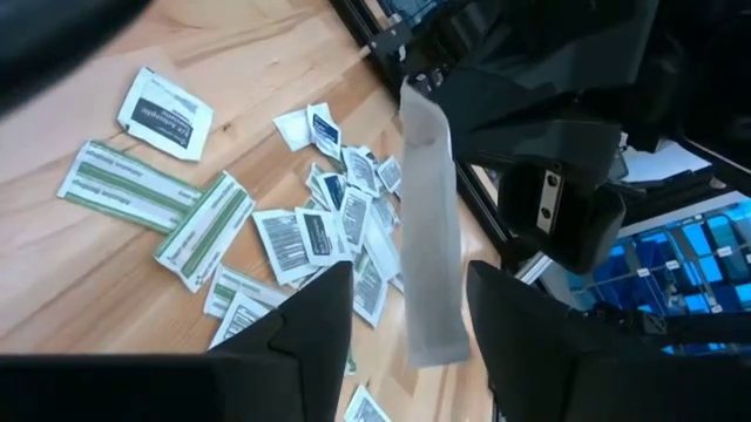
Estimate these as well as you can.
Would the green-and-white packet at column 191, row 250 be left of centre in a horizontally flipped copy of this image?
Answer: No
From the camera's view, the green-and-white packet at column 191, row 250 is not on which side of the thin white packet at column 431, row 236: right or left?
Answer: Right
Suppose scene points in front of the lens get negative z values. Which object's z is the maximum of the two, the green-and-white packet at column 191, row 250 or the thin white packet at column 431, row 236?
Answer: The thin white packet
